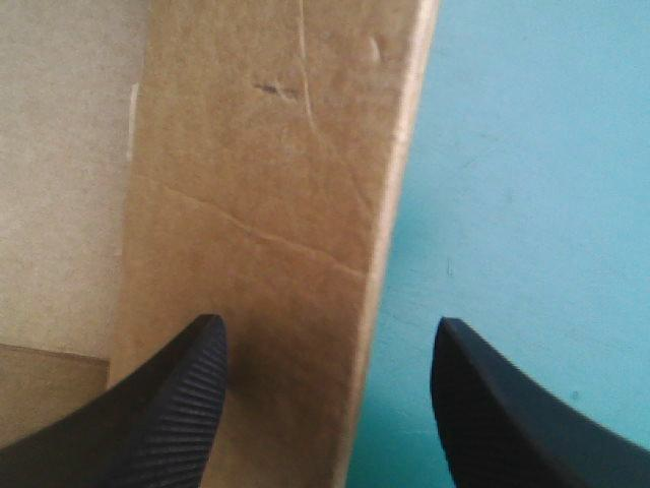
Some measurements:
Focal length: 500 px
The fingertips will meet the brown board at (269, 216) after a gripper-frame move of 0.6 inches to the left, 1.2 inches up and 0.4 inches forward.
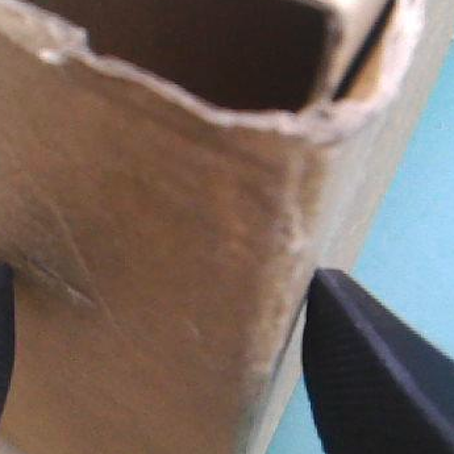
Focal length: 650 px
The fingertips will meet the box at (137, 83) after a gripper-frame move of 0.1 inches to the left, 2.1 inches up and 1.3 inches back.
